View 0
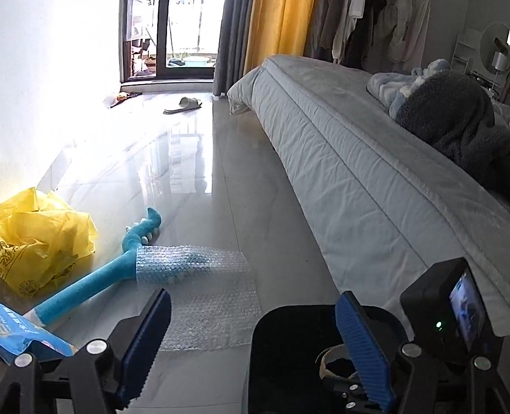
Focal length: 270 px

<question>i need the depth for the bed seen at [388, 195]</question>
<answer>382 mm</answer>
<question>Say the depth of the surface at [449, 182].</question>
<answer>339 mm</answer>
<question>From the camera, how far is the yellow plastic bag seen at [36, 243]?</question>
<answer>505 mm</answer>
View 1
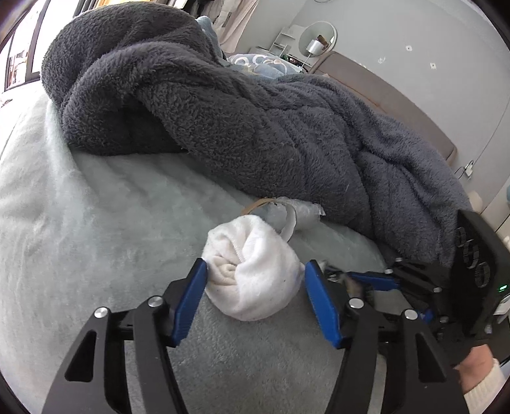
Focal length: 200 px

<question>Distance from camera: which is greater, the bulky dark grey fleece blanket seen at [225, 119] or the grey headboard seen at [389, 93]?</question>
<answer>The grey headboard</answer>
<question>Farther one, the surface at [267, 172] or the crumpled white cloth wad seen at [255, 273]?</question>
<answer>The surface at [267, 172]</answer>
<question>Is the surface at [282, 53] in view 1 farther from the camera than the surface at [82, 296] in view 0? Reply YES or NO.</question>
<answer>YES</answer>
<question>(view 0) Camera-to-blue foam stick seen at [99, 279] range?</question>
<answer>569 mm</answer>
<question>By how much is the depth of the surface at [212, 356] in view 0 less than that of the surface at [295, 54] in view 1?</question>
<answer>1264 mm</answer>
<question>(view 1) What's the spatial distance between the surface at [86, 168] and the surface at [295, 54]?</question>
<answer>2452 mm</answer>
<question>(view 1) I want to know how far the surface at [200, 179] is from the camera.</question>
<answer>208 mm</answer>
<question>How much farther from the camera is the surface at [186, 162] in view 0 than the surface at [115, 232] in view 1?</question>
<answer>1000 mm</answer>
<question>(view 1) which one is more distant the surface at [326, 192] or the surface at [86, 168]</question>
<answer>The surface at [326, 192]</answer>
